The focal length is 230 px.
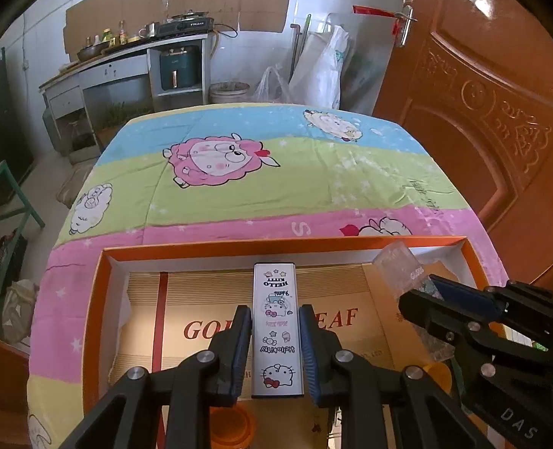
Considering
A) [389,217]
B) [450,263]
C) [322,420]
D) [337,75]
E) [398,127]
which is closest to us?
[322,420]

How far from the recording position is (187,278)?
5.82 inches

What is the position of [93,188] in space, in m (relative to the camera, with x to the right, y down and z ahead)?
(-0.211, -0.049, 0.207)

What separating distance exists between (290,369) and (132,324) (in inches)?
4.16

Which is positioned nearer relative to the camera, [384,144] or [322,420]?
[322,420]

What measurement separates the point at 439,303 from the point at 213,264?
0.448 ft

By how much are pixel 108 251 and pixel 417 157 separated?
42.1 cm

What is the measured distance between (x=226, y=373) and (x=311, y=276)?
102 millimetres

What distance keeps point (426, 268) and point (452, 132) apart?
566 millimetres

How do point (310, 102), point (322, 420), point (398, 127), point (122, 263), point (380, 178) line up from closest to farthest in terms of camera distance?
point (322, 420) < point (122, 263) < point (380, 178) < point (398, 127) < point (310, 102)

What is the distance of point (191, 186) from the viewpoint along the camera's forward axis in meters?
0.21

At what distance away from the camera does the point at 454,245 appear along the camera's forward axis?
17.2 cm

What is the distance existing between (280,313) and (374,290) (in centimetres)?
8.2

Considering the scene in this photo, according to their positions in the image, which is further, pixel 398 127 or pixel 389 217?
pixel 398 127

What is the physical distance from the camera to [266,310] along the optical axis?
0.12 metres

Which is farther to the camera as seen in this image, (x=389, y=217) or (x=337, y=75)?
(x=337, y=75)

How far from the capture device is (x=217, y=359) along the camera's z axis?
0.233 feet

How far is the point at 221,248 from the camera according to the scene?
0.452ft

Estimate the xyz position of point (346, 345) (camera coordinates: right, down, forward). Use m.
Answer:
(0.045, 0.075, 0.127)

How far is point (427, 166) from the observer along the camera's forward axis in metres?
0.32

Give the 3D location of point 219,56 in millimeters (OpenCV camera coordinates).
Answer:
(-407, -1248, 1345)

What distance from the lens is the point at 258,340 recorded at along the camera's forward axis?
0.341 feet

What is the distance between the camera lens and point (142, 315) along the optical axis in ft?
0.41
